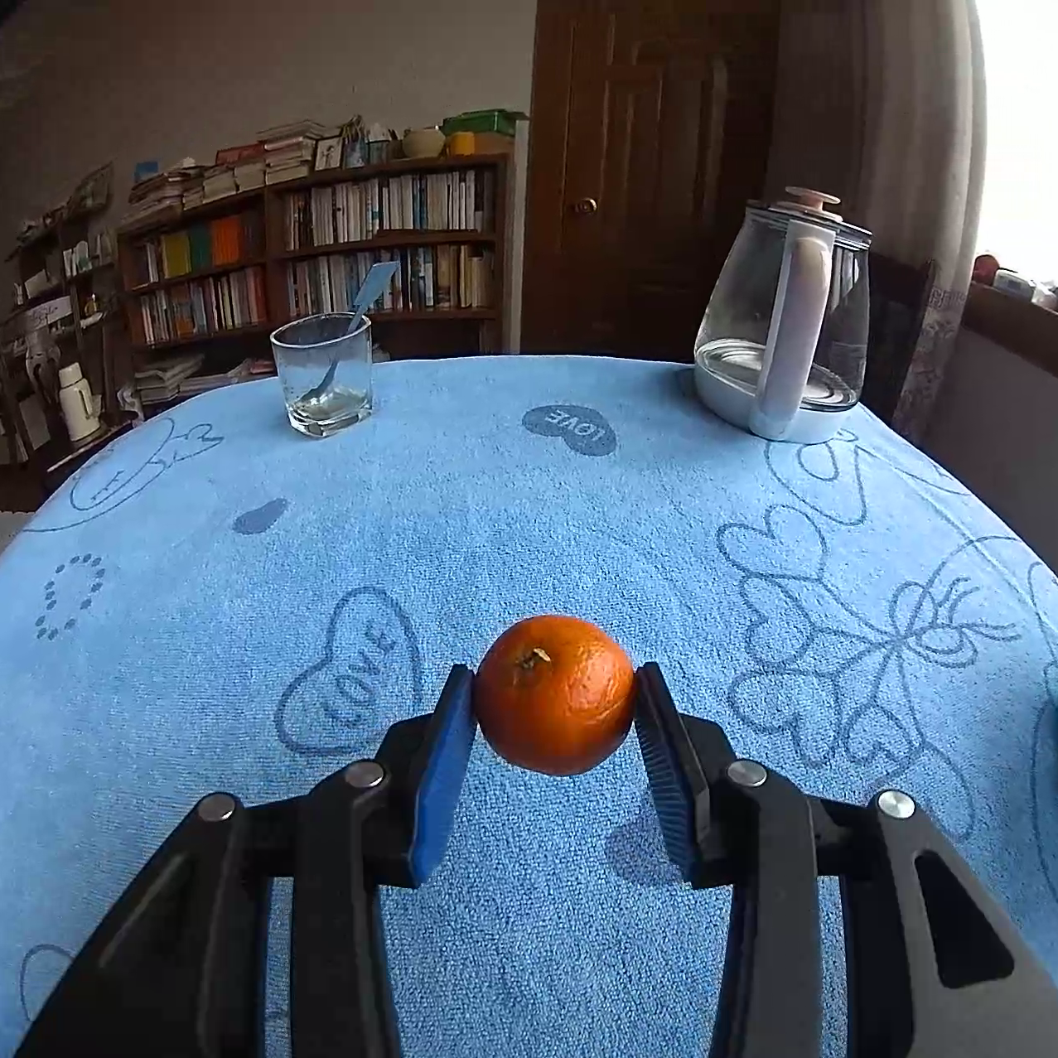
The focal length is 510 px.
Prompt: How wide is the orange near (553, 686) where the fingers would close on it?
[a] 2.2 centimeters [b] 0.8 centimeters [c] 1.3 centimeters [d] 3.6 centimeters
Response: [d]

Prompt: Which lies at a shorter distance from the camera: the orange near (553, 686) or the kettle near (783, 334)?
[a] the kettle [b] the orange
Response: [b]

